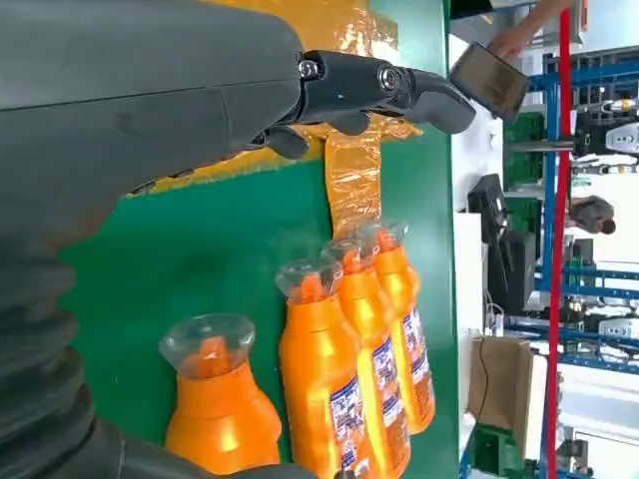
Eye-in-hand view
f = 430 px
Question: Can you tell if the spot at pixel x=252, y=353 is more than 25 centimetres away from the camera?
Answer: yep

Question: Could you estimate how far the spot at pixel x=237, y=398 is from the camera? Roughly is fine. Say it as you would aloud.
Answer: thirty-one centimetres

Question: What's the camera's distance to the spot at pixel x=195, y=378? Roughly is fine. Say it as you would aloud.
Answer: thirty-one centimetres

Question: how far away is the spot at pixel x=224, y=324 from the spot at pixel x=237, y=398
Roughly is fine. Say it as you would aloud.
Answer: five centimetres

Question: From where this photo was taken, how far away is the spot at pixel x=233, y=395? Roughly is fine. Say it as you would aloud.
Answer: thirty-one centimetres

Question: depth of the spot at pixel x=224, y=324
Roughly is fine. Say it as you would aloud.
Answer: thirty-three centimetres

